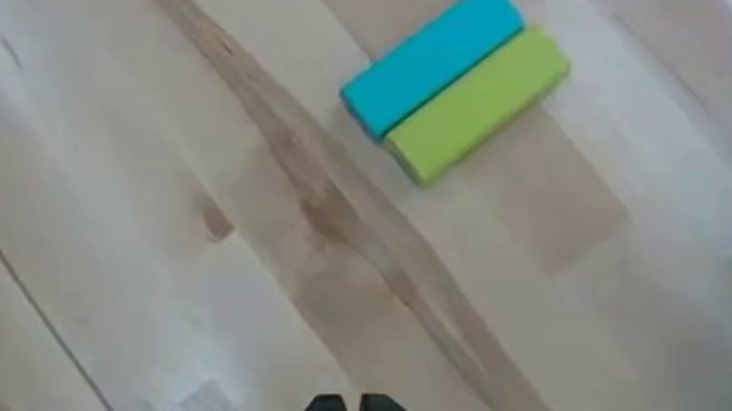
- Is the yellow-green block at 526,64 narrow enough for fingers limited to a 2 inches opening? Return a boolean.
- True
- Would the gripper, opening to 0.5 inches, be too small for the cyan-blue block at 441,52? Return a boolean.
- True
- Using the wrist camera's axes, express the position of the yellow-green block at 526,64 relative to the cyan-blue block at 441,52 as left/right, up/down and forward/back distances.
- 1.3 inches right; 0.2 inches down; 0.1 inches back
